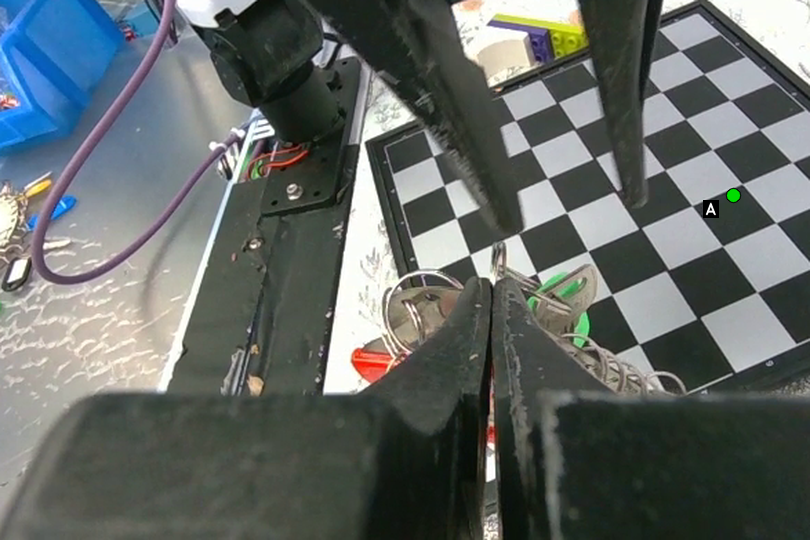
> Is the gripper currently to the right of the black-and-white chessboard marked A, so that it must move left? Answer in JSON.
{"result": false}
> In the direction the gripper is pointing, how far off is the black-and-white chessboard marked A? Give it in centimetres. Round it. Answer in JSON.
{"result_cm": 17}
